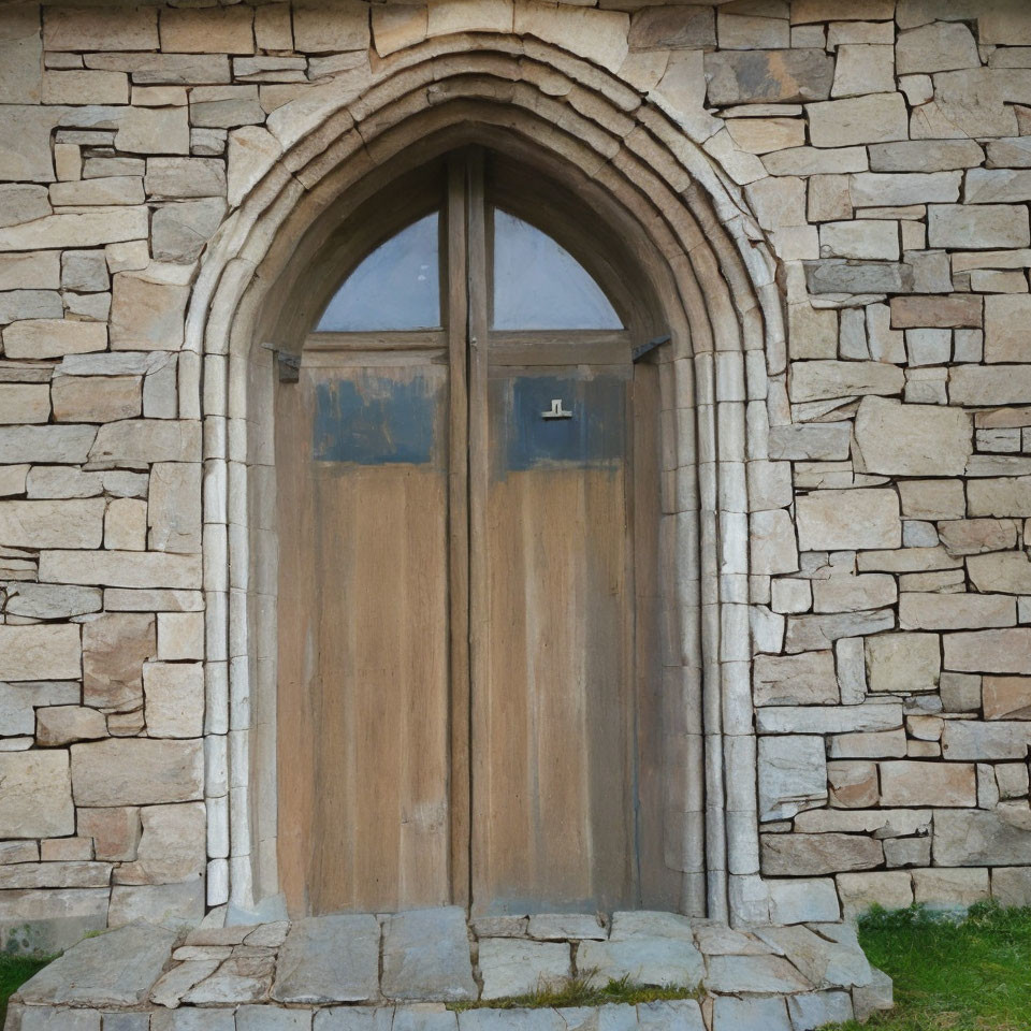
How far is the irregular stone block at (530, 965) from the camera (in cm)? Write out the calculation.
Edges: (478, 968), (571, 962)
Physical size ≈ 31.0 cm
Apparent size = √((571 − 478)² + (968 − 962)²) = 93 px
Focal length ≈ 1040 px
Distance from the camera = focal length × physical size / apparent size = 1040 × 31.0 / 93 = 346.7 cm
